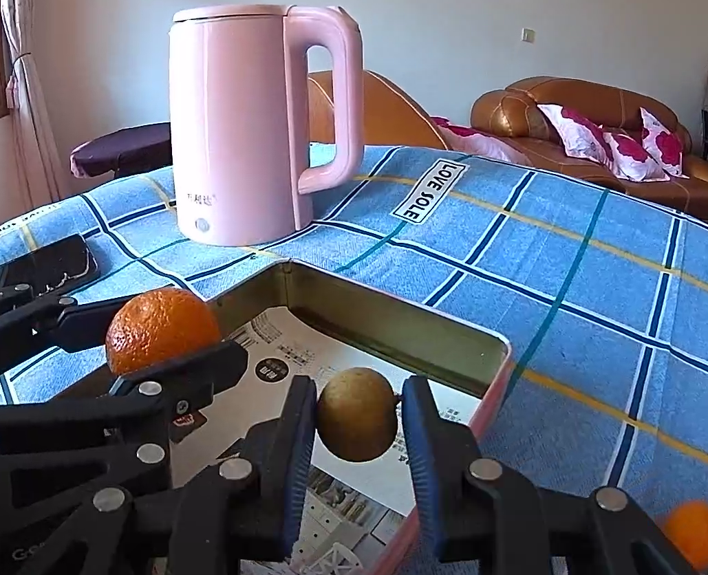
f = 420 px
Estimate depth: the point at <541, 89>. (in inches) roughly 85.7 inches
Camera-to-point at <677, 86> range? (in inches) roughly 101.3 inches
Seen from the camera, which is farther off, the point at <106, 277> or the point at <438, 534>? the point at <106, 277>
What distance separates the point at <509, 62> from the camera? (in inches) roughly 88.7 inches
